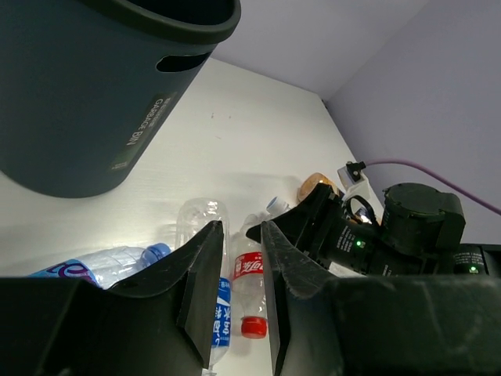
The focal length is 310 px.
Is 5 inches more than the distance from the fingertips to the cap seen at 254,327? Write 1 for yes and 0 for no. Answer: 0
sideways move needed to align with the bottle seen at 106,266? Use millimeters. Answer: left 126
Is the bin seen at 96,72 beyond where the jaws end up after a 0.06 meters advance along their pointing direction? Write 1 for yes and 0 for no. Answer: 1
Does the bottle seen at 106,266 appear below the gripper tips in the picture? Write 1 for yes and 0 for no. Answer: 1
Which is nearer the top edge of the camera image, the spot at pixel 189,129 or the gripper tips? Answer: the spot at pixel 189,129
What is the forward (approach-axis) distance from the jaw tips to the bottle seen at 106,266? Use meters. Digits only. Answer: 0.040
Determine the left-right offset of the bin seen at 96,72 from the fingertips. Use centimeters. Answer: left 10.1
